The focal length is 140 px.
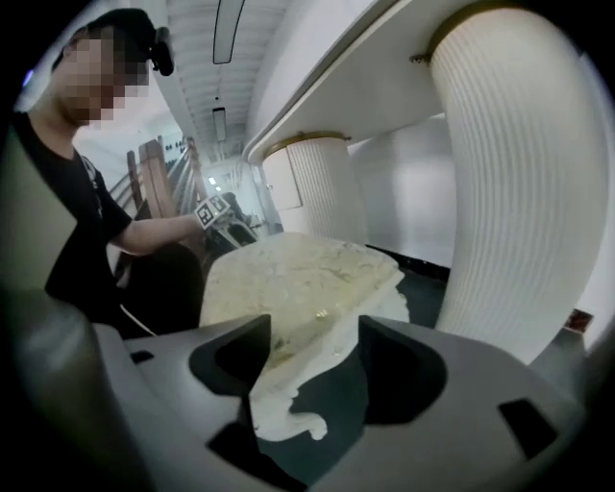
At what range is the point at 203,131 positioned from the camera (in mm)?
2348

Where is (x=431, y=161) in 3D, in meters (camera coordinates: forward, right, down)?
(0.420, 0.466, -0.322)

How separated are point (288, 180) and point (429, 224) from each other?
0.644 m

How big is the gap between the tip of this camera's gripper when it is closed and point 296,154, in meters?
0.540

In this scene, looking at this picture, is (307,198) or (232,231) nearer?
(232,231)

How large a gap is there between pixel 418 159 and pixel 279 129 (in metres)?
0.546

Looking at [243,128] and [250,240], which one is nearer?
[250,240]

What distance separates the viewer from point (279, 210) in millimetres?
672

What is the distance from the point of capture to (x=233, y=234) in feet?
1.417

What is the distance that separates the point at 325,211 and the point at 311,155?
21.9cm

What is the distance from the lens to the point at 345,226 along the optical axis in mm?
581

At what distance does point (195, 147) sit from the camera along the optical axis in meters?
2.443

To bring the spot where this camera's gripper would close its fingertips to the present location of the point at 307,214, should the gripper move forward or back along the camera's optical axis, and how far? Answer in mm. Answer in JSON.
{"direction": "forward", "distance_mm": 459}

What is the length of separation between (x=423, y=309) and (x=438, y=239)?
32.2 cm

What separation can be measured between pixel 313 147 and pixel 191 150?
3.563 m

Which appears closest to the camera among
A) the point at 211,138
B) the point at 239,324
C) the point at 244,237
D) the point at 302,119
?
the point at 239,324

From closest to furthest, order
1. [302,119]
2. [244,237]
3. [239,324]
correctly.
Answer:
[239,324], [302,119], [244,237]

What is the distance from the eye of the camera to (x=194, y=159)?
94.10 inches

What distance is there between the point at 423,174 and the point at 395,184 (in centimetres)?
15.0

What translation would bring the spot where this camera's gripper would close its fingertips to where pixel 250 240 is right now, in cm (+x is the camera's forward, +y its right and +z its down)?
(37.1, -20.4, -6.7)

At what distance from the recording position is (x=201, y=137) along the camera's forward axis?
2537 millimetres

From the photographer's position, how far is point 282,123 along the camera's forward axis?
360mm

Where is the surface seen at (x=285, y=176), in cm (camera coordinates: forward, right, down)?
(53.6, -10.2, -27.1)

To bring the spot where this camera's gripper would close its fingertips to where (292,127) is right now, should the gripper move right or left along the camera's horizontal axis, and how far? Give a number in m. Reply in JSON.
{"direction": "left", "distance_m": 0.055}

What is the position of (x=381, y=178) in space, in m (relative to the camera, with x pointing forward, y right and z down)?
(0.669, 0.363, -0.345)

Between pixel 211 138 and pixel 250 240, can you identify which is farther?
pixel 211 138

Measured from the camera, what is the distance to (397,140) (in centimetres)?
50.2
